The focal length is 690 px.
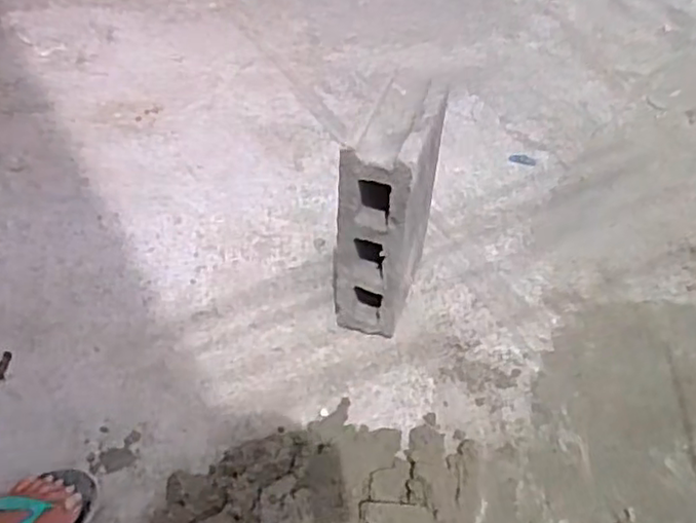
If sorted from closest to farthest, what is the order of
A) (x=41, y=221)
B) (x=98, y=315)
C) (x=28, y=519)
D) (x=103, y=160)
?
(x=28, y=519), (x=98, y=315), (x=41, y=221), (x=103, y=160)

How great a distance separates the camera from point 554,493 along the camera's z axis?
998 millimetres

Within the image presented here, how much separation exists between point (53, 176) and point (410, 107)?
0.811 m

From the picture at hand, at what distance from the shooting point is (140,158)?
1.437m

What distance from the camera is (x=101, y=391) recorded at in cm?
108.1

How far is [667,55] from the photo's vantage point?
5.537 ft

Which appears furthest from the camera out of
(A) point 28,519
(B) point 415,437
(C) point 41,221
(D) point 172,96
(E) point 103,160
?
(D) point 172,96

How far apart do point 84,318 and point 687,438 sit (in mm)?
993

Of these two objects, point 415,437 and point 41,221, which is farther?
point 41,221

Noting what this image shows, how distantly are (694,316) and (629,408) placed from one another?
25.1cm

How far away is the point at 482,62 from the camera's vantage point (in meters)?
1.630

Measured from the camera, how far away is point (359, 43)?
5.601 ft

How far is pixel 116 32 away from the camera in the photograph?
172.6cm

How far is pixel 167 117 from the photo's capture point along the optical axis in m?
1.536

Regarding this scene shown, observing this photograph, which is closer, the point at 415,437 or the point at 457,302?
the point at 415,437

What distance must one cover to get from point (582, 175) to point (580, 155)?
0.183 ft

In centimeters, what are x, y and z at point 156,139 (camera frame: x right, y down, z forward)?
(-40.3, -25.7, 145.9)

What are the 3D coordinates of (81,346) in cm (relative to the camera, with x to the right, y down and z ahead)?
(-43.5, 13.9, 112.5)

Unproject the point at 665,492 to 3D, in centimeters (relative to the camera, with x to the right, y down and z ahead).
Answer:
(46.6, 33.9, 100.5)

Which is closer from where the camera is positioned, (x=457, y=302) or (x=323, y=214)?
(x=457, y=302)

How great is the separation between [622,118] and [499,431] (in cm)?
85.2

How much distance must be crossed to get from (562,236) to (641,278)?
0.522 ft

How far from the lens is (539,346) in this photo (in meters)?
1.157
